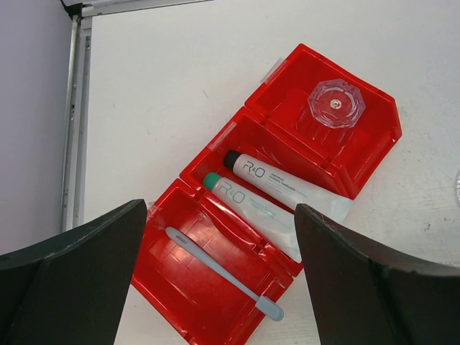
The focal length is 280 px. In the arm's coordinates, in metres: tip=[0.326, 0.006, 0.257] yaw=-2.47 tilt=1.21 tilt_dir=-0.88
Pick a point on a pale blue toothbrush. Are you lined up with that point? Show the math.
Pale blue toothbrush: pixel (219, 269)
Going straight down, the gripper lands at: (234, 240)
Error right in the picture: about -0.020 m
Error up in the picture: about -0.031 m
Picture right, in the arm's axes = (cos(yaw), sin(yaw)) = (cos(-2.47), sin(-2.47)) = (-0.783, -0.622)
Picture up, in the arm's axes = (-sin(yaw), cos(yaw)) = (0.622, -0.783)
Move = error right * picture right + error up * picture up = -0.020 * (-0.783, -0.622) + (-0.031) * (0.622, -0.783) = (-0.004, 0.037) m
New position = tip + move = (0.326, 0.006) + (-0.004, 0.037) = (0.322, 0.043) m
Length of the move = sqrt((-0.004)^2 + 0.037^2) = 0.037 m
Lined up (within 0.02 m)? 0.037 >= 0.02, so no
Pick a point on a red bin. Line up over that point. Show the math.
Red bin: pixel (180, 302)
Going straight down, the gripper lands at: (234, 240)
Error right in the picture: about -0.066 m
Error up in the picture: about -0.070 m
Picture right, in the arm's axes = (cos(yaw), sin(yaw)) = (cos(-2.47), sin(-2.47)) = (-0.783, -0.622)
Picture up, in the arm's axes = (-sin(yaw), cos(yaw)) = (0.622, -0.783)
Move = error right * picture right + error up * picture up = -0.066 * (-0.783, -0.622) + (-0.070) * (0.622, -0.783) = (0.008, 0.096) m
New position = tip + move = (0.326, 0.006) + (0.008, 0.096) = (0.334, 0.102) m
Length of the move = sqrt(0.008^2 + 0.096^2) = 0.096 m
Lined up already (within 0.02 m)? 0.096 >= 0.02, so no
